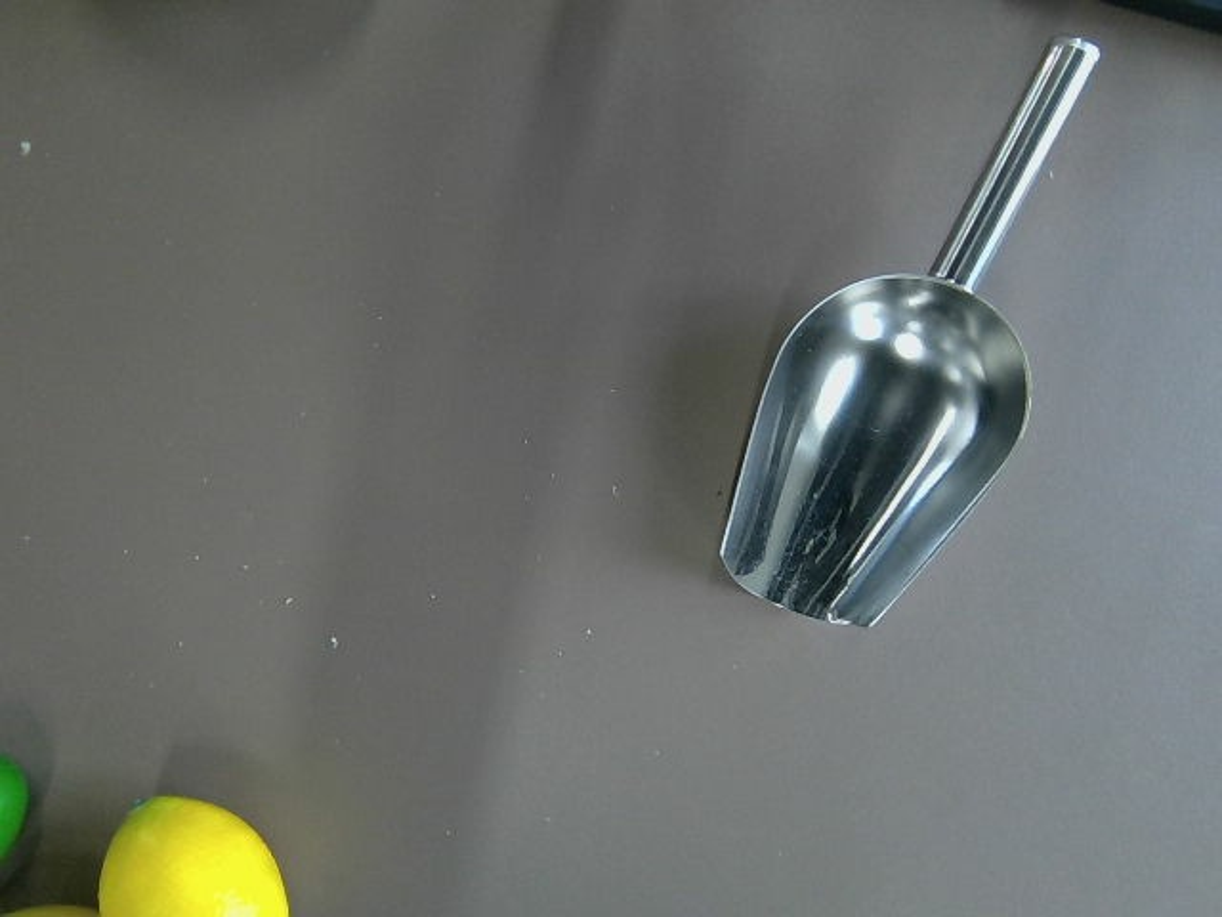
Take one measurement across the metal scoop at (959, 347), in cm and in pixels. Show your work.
Physical size ≈ 7.4 cm
Endpoints: (870, 279), (1028, 400)
Size in the image = √((1028 - 870)² + (400 - 279)²) = 199 px
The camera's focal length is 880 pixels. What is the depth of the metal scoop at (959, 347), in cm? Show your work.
Distance = focal length × physical size / size in the image = 880 × 7.4 / 199 = 32.7 cm
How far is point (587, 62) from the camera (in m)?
0.374
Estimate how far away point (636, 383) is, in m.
0.380
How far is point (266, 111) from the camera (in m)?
0.382
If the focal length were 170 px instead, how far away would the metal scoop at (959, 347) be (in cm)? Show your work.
Distance = focal length × physical size / size in the image = 170 × 7.4 / 199 = 6.3 cm
